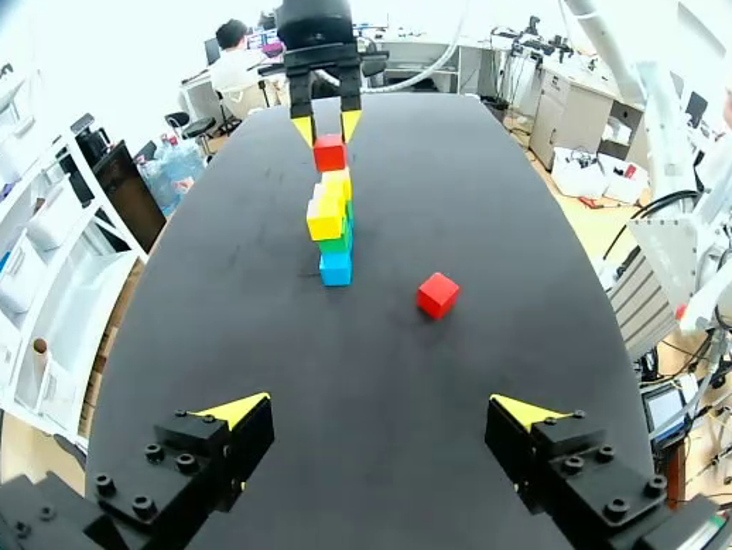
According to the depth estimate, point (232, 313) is 32.6cm from the camera.
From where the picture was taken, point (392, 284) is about 33.4cm away.
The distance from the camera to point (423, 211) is 41.0cm.
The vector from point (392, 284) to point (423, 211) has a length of 13.7cm.
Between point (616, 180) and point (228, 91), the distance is 284.1cm.
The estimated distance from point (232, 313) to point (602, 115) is 237.2cm.
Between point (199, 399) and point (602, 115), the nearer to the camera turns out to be point (199, 399).
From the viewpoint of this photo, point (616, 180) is 149.6cm away.
